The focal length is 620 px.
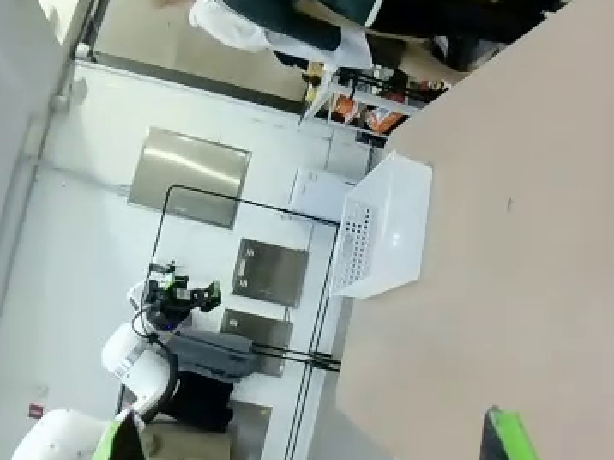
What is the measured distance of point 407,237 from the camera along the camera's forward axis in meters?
0.972

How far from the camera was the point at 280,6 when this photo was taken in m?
2.058

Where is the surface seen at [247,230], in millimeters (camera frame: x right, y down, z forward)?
(-409, 6, 4287)

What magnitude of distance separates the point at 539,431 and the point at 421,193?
0.513m

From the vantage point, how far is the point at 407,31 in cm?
219.3

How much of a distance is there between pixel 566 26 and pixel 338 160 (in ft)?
12.445

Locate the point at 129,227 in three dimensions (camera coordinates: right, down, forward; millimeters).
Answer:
(-1214, -19, 4139)

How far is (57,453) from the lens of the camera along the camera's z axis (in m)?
1.051

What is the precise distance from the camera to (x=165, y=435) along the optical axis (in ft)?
13.114

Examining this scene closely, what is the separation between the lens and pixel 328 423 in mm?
4113

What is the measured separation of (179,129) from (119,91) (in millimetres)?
526

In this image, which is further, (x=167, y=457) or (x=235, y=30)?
(x=167, y=457)

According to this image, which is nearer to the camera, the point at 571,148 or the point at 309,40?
the point at 571,148

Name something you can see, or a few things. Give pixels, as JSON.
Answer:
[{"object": "basket", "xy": [383, 222]}]

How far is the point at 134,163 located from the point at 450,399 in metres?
3.769

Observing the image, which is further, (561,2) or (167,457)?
(167,457)

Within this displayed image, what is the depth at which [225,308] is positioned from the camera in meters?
4.213

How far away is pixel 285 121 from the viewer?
4415 mm
